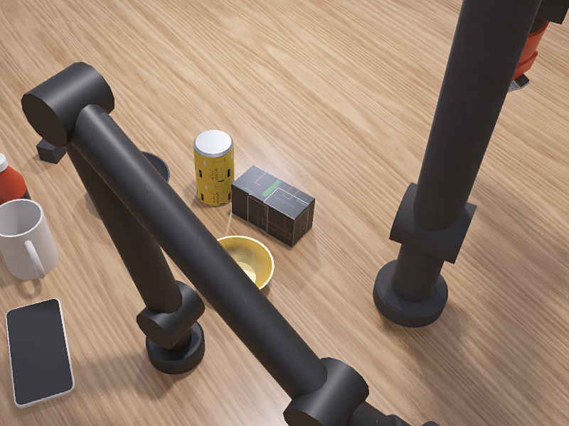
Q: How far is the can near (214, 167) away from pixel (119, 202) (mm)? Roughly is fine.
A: 338 millimetres
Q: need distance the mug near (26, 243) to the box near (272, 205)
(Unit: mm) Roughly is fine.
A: 370 millimetres
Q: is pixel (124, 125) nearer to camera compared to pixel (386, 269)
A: no
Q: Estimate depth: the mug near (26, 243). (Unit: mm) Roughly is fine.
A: 907 millimetres
